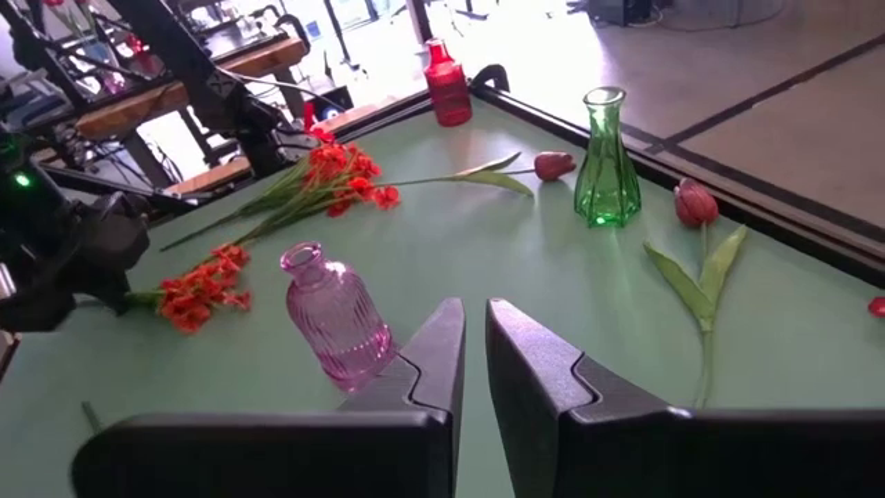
The depth of the tulip at x=696, y=202 is 39.7 centimeters.
From the image, the width of the tulip at x=696, y=202 is estimated at 4.1 centimeters.
Out of the green vase and the small red bloom at x=385, y=194, closest to the camera is the green vase.
